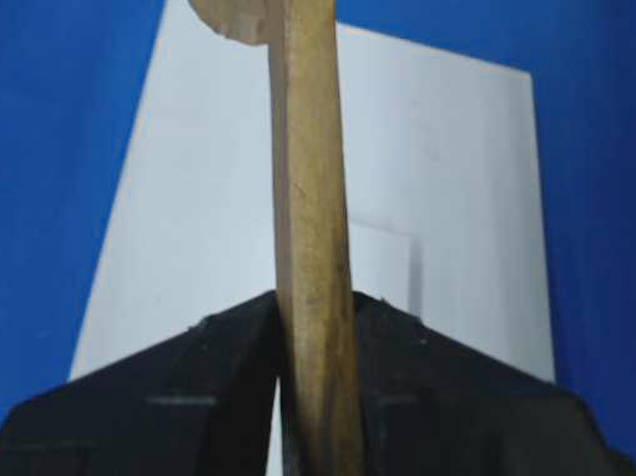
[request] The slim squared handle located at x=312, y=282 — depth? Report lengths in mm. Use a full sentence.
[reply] Looking through the camera, the slim squared handle located at x=312, y=282 is about 132 mm away.
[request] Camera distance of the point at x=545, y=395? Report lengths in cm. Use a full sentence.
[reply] The depth of the point at x=545, y=395 is 7.8 cm.
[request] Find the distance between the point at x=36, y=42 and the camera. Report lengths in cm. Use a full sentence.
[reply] The point at x=36, y=42 sits 42.7 cm from the camera.
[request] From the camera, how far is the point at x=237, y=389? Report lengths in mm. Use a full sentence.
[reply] Measured from the camera, the point at x=237, y=389 is 93 mm away.
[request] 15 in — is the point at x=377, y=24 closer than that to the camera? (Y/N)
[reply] N.
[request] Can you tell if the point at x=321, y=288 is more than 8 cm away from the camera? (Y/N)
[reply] Y.
